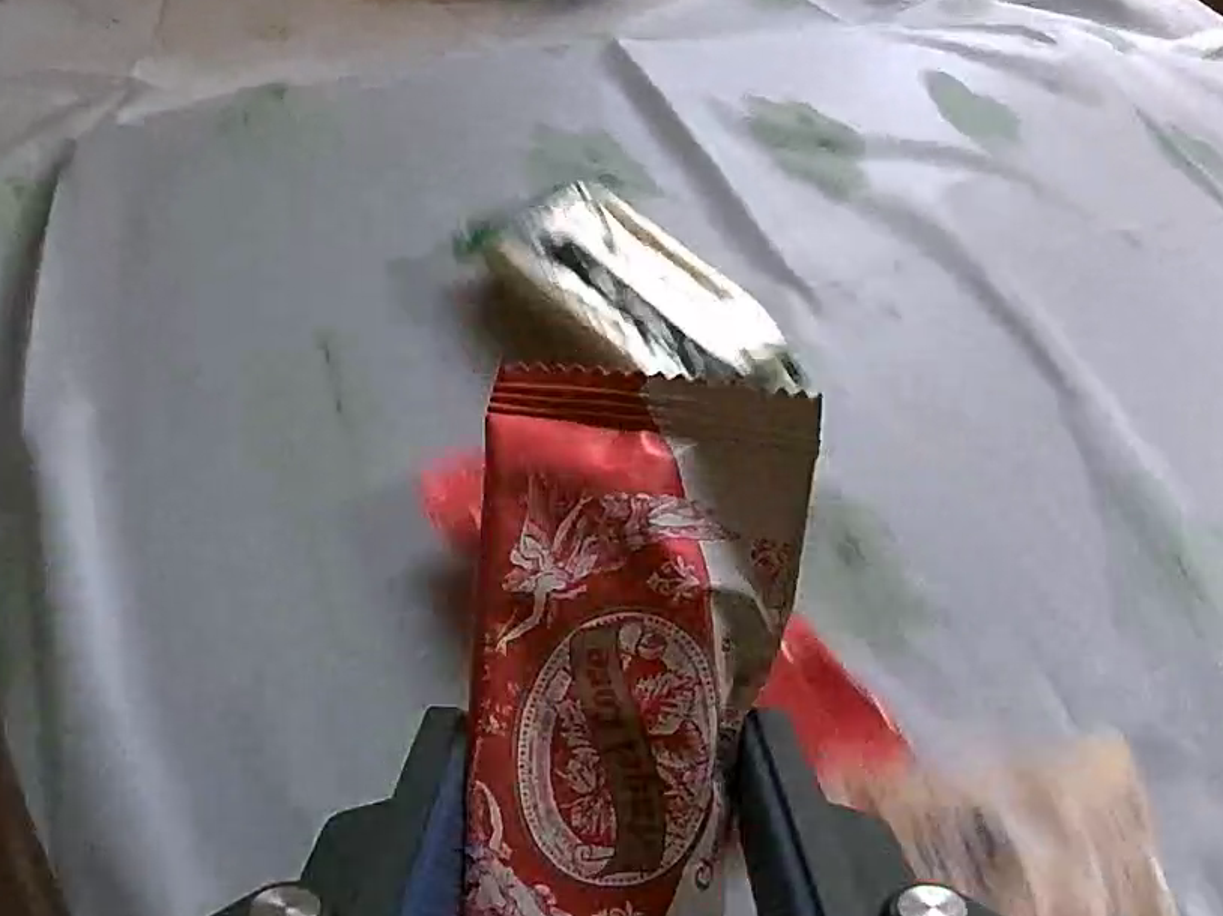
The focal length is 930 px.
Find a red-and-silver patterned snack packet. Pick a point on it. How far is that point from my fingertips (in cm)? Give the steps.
Where the fingertips would meet: pixel (600, 726), depth ~ 13.1 cm
Red-and-silver patterned snack packet: pixel (645, 511), depth ~ 11.4 cm
Forward = object depth - fingertip depth = 11.4 - 13.1 = -1.7 cm
Right of the fingertips ~ 0.5 cm
Down from the fingertips ~ -3.2 cm
Total distance = sqrt(forward**2 + right**2 + down**2) = sqrt((-1.7)**2 + 0.5**2 + (-3.2)**2) = 3.7 cm
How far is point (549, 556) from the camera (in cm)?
11.2
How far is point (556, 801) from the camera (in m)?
0.10
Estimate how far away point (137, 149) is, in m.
0.32
